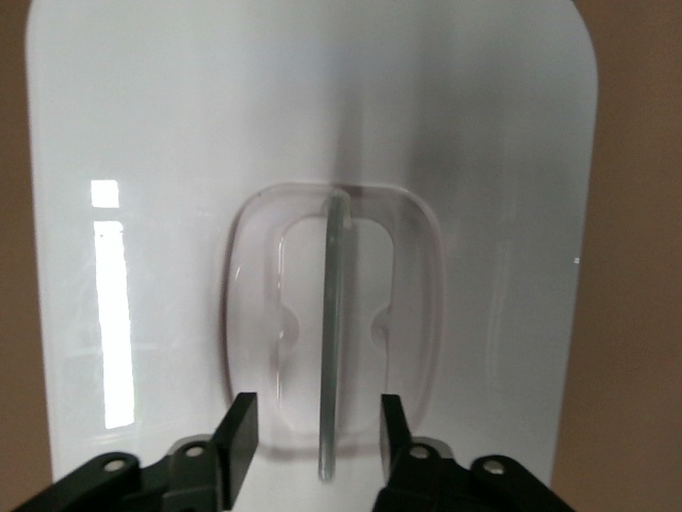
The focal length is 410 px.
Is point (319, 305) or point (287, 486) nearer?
point (319, 305)

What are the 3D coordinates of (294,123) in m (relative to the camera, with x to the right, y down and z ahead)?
(-0.029, -0.080, 0.239)

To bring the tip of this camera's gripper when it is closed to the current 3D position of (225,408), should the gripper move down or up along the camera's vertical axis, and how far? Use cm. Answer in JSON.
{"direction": "down", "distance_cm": 3.0}

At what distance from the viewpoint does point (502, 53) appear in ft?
0.823

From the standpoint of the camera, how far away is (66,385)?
24.8cm

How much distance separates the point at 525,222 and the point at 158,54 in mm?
245

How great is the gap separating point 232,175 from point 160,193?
0.138 feet

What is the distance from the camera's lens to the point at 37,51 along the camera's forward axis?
0.221 metres

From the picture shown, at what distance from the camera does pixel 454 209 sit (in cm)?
26.5

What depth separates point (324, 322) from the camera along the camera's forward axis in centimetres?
24.9

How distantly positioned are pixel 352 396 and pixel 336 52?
0.207m

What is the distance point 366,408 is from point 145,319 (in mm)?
146

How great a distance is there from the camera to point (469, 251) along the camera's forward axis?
0.271 m

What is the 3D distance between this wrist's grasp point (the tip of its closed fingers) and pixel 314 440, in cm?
11.3

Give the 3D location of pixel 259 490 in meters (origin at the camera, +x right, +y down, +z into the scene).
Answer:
(-0.056, 0.150, 0.268)

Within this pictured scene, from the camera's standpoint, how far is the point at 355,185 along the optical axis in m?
0.250

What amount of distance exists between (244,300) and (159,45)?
0.148 meters

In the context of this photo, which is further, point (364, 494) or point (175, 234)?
point (364, 494)

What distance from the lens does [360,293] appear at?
0.257 m

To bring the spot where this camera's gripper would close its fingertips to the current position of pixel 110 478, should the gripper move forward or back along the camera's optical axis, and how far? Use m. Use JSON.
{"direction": "back", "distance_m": 0.063}

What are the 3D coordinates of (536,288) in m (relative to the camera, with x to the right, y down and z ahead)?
(0.132, 0.019, 0.282)

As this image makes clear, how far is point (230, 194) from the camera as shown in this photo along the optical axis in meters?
0.240

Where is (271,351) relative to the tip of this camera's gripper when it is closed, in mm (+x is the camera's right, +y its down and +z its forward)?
(-34, -7, 85)

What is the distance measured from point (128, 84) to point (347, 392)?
21.9 centimetres
